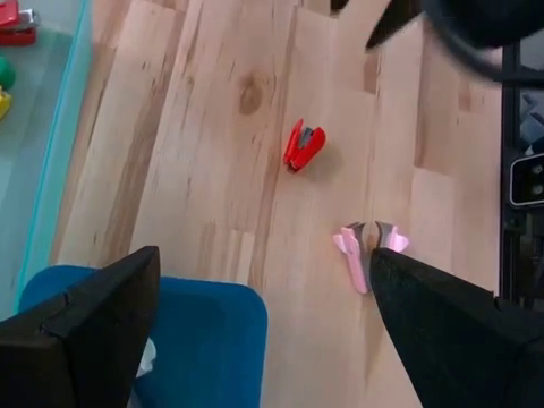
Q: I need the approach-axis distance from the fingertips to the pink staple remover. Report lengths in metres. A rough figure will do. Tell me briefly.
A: About 0.16 m.
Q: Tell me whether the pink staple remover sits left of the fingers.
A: Nope.
